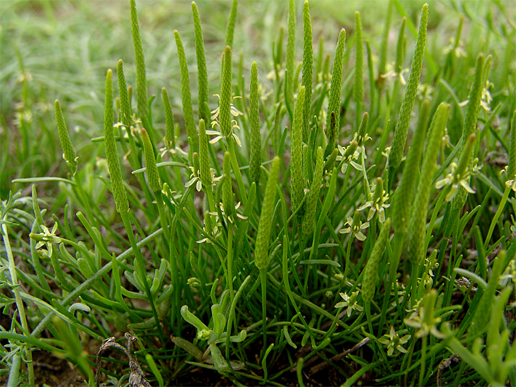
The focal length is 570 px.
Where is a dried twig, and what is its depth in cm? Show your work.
Pixel: (338, 357)
Edge pixels: (310, 373), (370, 339)
Span in the image = √((370 − 310)² + (373 − 339)²) = 69 px
Physical span ≈ 1.8 cm
Distance from the camera = focal length × physical span ÷ span in the image = 570 × 1.8 ÷ 69 = 14.9 cm
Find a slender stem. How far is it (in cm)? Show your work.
Pixel: (142, 274)
Edge pixels: (124, 213), (164, 345)
Span in the image = √((164 − 124)² + (345 − 213)²) = 138 px
Physical span ≈ 3.4 cm
Distance from the camera = focal length × physical span ÷ span in the image = 570 × 3.4 ÷ 138 = 14.0 cm
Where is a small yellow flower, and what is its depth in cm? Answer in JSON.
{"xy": [394, 342], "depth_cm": 13.4}
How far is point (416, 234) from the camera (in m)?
0.115
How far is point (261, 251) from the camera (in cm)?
12.3
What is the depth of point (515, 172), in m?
0.134
